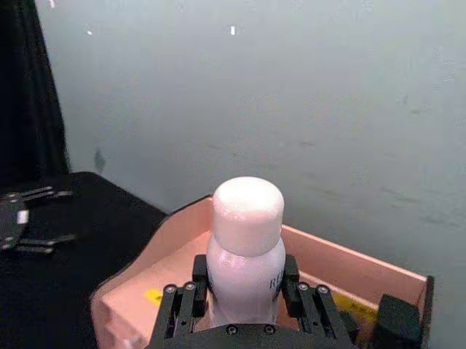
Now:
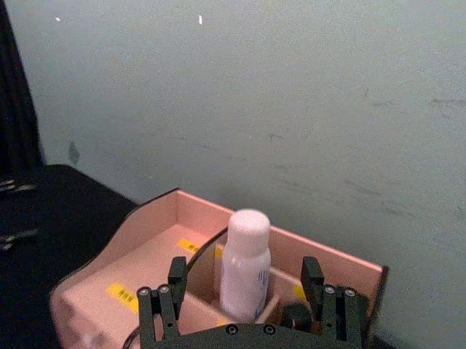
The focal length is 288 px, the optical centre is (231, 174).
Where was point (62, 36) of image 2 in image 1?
[92, 48]
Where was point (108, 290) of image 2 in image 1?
[144, 295]
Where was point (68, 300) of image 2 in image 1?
[106, 304]
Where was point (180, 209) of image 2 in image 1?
[211, 216]
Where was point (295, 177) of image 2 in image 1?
[328, 185]
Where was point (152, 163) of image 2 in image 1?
[179, 171]
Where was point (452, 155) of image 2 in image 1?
out of view
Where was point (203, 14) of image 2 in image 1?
[235, 25]
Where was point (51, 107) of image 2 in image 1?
[79, 116]
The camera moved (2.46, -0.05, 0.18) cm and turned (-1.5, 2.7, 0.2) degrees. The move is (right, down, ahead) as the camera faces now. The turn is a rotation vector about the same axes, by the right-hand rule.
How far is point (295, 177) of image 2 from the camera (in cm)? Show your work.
Same point in image 1: (328, 185)
Lens distortion: small
Without the rotation = (328, 185) rotated by (1.5, -2.7, -0.2) degrees = (313, 177)
Disparity in x = 313 - 295 = 18 px
Pixels from centre = 313 - 231 = 82 px
Depth = (focal length * move right - pixels from centre * move ahead) / disparity = (288 * 2.46 - 82 * 0.18) / 18 = (708.48 - 14.76) / 18 = 693.72 / 18 = 38.5 cm
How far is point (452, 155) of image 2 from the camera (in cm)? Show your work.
Same point in image 1: out of view, so can't triangulate
Depth by eye: about 26.7 cm
